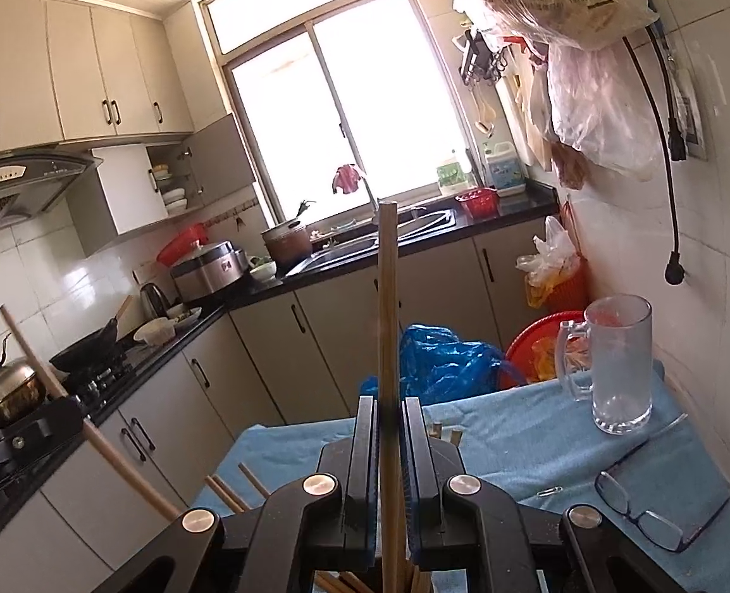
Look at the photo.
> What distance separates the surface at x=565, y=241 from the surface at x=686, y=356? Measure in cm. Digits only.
59.4
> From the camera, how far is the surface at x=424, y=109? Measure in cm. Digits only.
178.5
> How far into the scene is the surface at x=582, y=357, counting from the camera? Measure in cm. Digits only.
77.5
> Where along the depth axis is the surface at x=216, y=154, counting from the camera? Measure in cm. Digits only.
197.0
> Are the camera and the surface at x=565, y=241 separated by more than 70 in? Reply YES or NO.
NO
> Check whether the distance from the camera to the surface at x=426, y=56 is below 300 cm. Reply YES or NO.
YES
